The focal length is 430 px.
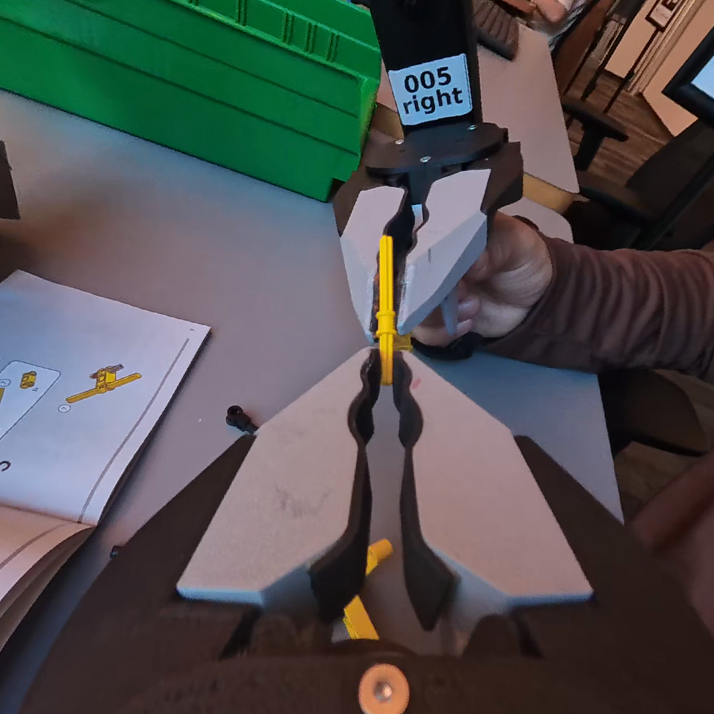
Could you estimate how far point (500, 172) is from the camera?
19.5 centimetres

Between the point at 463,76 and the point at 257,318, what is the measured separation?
0.564ft

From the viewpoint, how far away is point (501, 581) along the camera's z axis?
0.201ft

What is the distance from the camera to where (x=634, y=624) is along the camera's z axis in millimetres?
54

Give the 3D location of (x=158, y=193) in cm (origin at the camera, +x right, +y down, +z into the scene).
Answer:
(-14.2, -11.5, 33.4)

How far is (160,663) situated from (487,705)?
0.042m

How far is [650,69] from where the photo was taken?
14.956 ft

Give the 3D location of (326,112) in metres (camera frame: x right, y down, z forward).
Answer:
(-0.020, -0.176, 0.335)

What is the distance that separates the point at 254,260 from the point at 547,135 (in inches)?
22.58

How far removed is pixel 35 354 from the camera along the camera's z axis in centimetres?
21.7

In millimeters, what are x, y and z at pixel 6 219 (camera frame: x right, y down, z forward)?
(-196, -75, 266)

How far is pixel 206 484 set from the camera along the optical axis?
83 millimetres

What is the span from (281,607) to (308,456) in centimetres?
3.2

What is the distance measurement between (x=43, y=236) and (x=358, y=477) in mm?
279

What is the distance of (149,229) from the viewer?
11.98 inches

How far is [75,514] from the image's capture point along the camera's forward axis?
0.170 meters

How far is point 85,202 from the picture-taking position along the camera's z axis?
0.305m
